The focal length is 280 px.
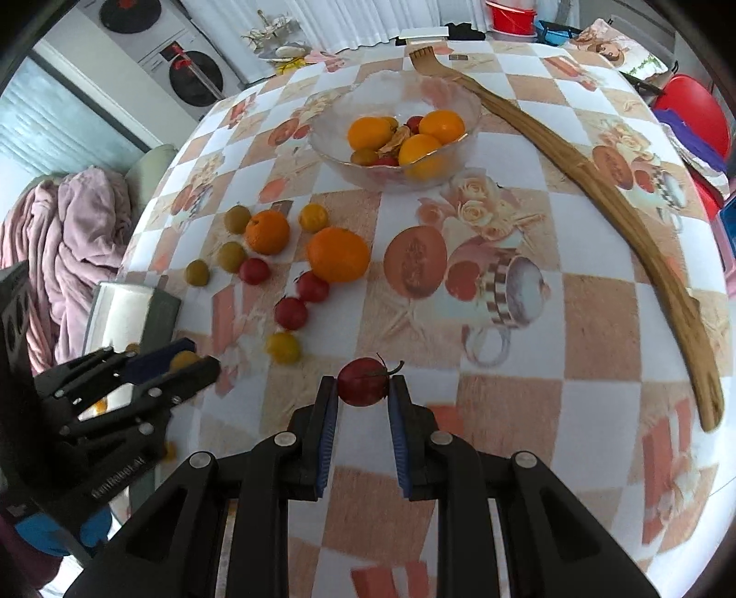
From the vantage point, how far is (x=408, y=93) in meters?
0.194

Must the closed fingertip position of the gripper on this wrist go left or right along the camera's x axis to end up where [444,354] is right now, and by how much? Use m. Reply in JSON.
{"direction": "right", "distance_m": 0.046}

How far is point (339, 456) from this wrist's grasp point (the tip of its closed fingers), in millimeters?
60

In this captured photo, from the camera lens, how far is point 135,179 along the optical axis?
616 mm

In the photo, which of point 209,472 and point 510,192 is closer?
point 209,472

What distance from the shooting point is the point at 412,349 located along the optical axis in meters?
0.163

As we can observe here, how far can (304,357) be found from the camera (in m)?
0.185

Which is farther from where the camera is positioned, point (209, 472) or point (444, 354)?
point (444, 354)

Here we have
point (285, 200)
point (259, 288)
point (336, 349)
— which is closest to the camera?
point (336, 349)

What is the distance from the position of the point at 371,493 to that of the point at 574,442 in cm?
12.4

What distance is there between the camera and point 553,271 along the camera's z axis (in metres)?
0.146

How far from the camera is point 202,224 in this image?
0.908 ft

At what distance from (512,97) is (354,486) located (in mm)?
366

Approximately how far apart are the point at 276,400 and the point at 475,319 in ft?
0.459

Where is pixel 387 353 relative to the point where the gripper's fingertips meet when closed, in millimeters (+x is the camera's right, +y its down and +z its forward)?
(15, -13, 38)

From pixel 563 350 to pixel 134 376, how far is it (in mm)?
264

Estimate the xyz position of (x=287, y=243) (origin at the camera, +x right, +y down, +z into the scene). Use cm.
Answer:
(-5.9, -5.7, 22.0)

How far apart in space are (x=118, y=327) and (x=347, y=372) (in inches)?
14.29

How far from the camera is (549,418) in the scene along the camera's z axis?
125 mm

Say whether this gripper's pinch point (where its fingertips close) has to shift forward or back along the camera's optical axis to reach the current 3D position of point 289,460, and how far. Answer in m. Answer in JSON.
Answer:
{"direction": "back", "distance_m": 0.060}

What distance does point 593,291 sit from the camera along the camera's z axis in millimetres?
133

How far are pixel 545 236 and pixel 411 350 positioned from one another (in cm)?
11.8

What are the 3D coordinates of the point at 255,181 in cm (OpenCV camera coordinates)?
(-11.3, -14.1, 26.5)

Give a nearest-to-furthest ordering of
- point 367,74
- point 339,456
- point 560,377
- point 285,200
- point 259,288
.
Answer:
point 560,377, point 339,456, point 259,288, point 285,200, point 367,74

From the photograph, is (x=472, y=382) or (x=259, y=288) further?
(x=259, y=288)

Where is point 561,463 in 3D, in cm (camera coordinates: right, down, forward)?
(11.4, 8.5, 11.3)

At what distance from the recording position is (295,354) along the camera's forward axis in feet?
0.583
